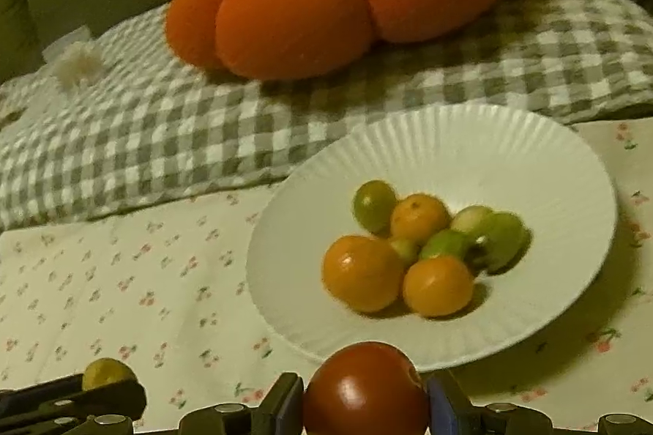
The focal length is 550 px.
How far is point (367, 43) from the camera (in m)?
0.393
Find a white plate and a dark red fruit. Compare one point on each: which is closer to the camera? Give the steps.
White plate: at (514, 141), depth ≈ 33.6 cm
Dark red fruit: at (367, 405), depth ≈ 12.7 cm
Depths: 12.7 < 33.6
Answer: dark red fruit
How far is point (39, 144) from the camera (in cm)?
52.9
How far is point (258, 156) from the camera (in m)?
0.430
